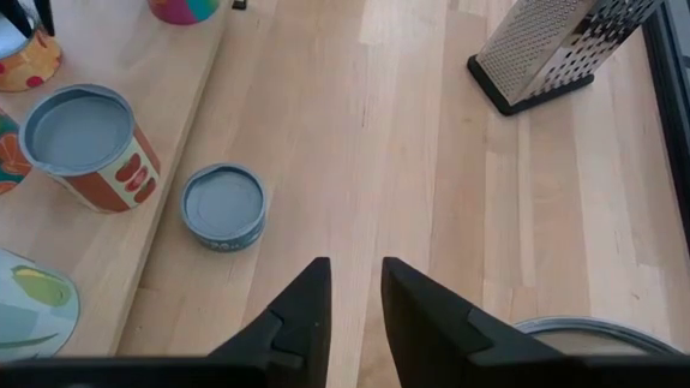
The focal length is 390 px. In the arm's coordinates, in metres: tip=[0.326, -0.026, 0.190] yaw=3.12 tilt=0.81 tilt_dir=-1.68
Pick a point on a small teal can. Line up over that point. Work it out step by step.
Small teal can: at (223, 207)
Going straight down, the gripper lands at: (310, 355)
Offset right in the picture: about -0.070 m
Offset up in the picture: about 0.105 m
Picture right, in the arm's axes = (cos(yaw), sin(yaw)) = (cos(3.12), sin(3.12)) = (-1.000, 0.022)
Picture up, in the arm's axes = (-sin(yaw), cos(yaw)) = (-0.022, -1.000)
Move = offset right * picture right + offset up * picture up = -0.070 * (-1.000, 0.022) + 0.105 * (-0.022, -1.000) = (0.068, -0.107) m
Goal = tip + move = (0.326, -0.026) + (0.068, -0.107) = (0.394, -0.133) m
Distance to move = sqrt(0.068^2 + (-0.107)^2) = 0.127 m
Lined up before moving (within 0.02 m)? 0.127 >= 0.02, so no
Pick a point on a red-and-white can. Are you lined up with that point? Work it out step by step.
Red-and-white can: at (90, 143)
Going straight down, the gripper lands at: (310, 355)
Offset right in the picture: about -0.142 m
Offset up in the picture: about 0.110 m
Picture right, in the arm's axes = (cos(yaw), sin(yaw)) = (cos(3.12), sin(3.12)) = (-1.000, 0.022)
Picture up, in the arm's axes = (-sin(yaw), cos(yaw)) = (-0.022, -1.000)
Move = offset right * picture right + offset up * picture up = -0.142 * (-1.000, 0.022) + 0.110 * (-0.022, -1.000) = (0.140, -0.113) m
Goal = tip + move = (0.326, -0.026) + (0.140, -0.113) = (0.466, -0.139) m
Distance to move = sqrt(0.140^2 + (-0.113)^2) = 0.180 m
Lined up (within 0.02 m)? 0.180 >= 0.02, so no
